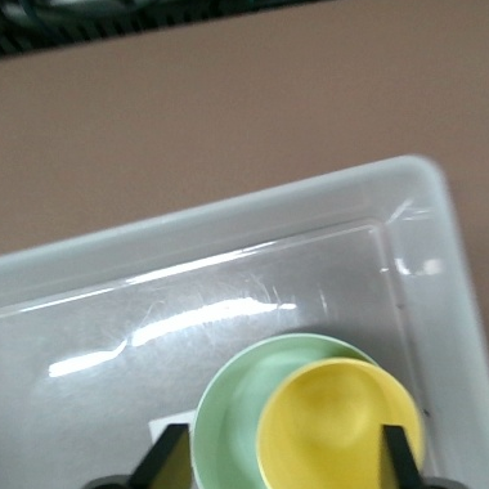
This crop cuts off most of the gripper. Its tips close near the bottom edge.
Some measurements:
How far is it, along the gripper's heading, from the fingertips to the cup near (324, 416)?
a: 19.4 cm
b: 5.9 cm
c: 35.2 cm
d: 10.7 cm
Answer: d
pointing line of jaws within 1 cm of the cup near (324, 416)
a: Yes
b: No
Answer: b
